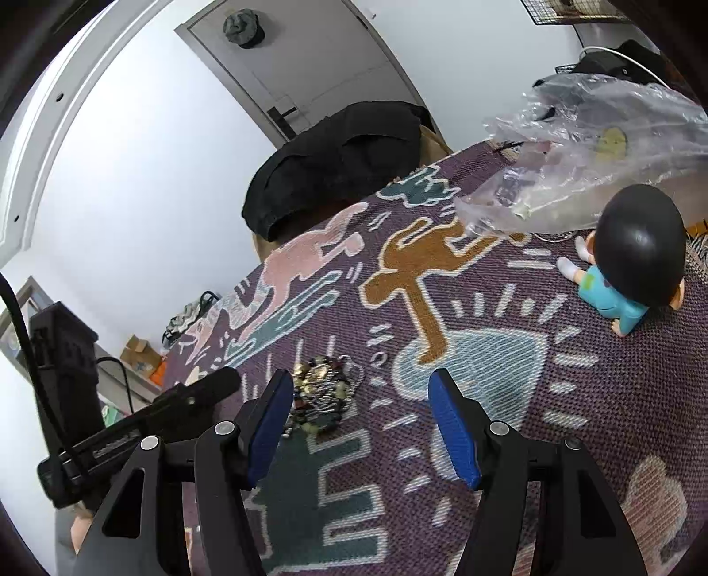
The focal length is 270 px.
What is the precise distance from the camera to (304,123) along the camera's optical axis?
1.271 m

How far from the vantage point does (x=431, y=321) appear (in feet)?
0.700

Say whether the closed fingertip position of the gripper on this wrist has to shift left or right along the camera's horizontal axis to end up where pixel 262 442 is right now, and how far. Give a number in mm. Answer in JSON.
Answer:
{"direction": "left", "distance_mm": 33}

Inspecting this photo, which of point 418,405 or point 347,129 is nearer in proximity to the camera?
point 418,405

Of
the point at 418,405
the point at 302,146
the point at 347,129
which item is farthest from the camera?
the point at 302,146

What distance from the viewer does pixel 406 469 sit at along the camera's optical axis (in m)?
0.146

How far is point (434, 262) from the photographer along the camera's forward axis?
0.835ft

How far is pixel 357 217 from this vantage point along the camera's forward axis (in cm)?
39.5

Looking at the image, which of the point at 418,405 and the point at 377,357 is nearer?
the point at 418,405

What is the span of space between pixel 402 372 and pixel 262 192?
22.38 inches

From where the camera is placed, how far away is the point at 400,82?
1.185 meters

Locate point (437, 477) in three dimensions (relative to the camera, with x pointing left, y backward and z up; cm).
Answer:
(-4.6, -13.3, -10.1)

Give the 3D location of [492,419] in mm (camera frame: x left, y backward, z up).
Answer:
(-80, -138, -68)

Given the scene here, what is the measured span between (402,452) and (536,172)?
0.858 ft

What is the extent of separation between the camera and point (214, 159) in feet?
4.217

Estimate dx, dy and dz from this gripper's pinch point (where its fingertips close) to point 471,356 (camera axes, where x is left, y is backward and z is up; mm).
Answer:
(-76, -44, 2)

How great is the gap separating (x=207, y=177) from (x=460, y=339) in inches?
67.56

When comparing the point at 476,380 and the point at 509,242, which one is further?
the point at 509,242

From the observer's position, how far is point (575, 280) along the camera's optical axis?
0.148m

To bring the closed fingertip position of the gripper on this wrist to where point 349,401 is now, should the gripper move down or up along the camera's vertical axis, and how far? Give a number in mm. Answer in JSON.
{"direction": "down", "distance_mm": 40}

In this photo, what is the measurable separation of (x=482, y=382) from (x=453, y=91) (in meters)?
1.325

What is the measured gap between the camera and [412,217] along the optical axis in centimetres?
33.3

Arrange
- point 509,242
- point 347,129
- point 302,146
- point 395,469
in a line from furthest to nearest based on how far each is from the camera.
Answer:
point 302,146 > point 347,129 > point 509,242 > point 395,469

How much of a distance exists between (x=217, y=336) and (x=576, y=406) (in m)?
0.511

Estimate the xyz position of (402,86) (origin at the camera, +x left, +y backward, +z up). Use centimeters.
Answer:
(-25.5, -120.4, 128.0)

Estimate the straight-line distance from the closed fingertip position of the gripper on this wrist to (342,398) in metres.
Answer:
0.089

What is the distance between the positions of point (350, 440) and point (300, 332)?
0.154 metres
